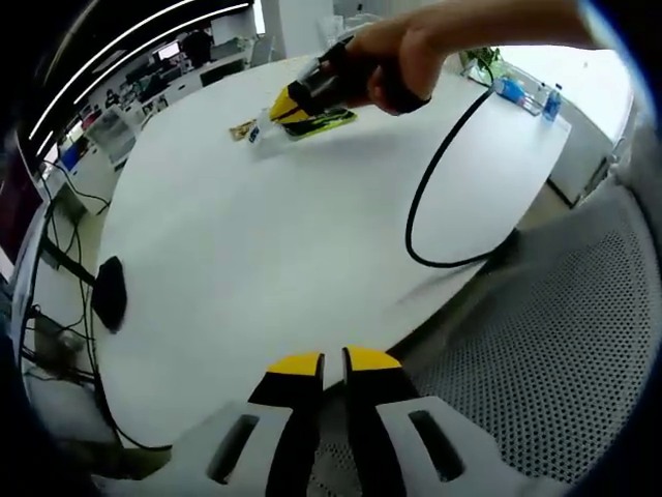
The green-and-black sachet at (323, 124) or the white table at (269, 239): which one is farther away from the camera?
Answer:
the green-and-black sachet
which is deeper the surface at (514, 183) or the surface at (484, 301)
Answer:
the surface at (514, 183)
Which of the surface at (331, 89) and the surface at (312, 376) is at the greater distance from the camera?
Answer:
the surface at (331, 89)
